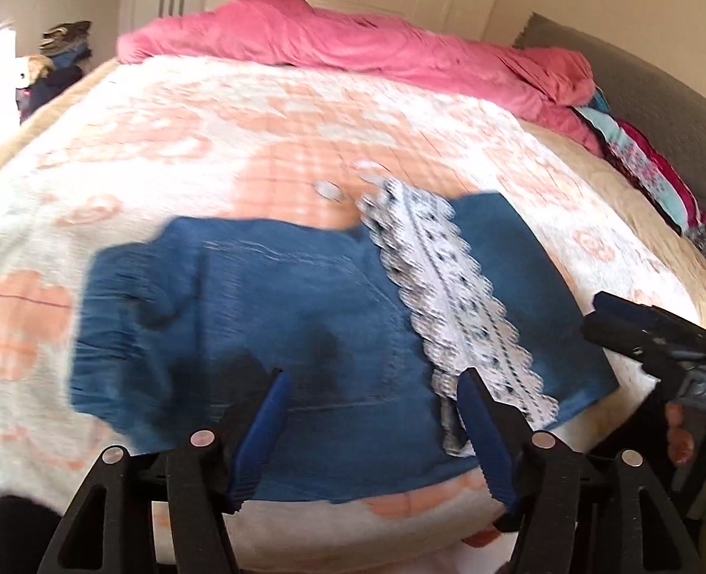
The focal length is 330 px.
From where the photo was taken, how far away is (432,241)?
0.23 m

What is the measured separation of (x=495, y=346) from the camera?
7.49 inches

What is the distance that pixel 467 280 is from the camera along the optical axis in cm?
21.8

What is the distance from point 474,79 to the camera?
0.77 metres

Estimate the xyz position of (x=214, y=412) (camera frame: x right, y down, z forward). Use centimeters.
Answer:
(-5.7, 5.0, 11.8)

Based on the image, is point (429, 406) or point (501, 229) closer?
point (429, 406)

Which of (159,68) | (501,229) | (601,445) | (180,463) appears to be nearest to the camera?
(180,463)

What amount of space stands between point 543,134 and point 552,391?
896 millimetres

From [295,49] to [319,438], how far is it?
0.84 m

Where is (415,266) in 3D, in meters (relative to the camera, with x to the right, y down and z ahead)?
(0.041, -0.014, 0.212)

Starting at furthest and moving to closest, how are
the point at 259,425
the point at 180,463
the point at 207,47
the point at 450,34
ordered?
the point at 450,34
the point at 207,47
the point at 259,425
the point at 180,463

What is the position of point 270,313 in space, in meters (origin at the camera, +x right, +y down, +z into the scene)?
(-0.044, 0.014, 0.168)

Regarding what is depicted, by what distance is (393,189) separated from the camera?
9.67 inches

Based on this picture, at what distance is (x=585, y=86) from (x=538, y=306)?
1214 mm

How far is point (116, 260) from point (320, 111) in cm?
40.6

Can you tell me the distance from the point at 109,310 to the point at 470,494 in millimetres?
214

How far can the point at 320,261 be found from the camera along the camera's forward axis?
0.684 feet

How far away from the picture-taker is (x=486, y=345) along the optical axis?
0.19m

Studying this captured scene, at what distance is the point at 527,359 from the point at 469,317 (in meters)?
0.05

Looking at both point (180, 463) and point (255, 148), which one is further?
point (255, 148)

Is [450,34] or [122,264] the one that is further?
[450,34]

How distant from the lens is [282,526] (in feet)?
0.43

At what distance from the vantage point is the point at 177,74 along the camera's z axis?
49.2 centimetres
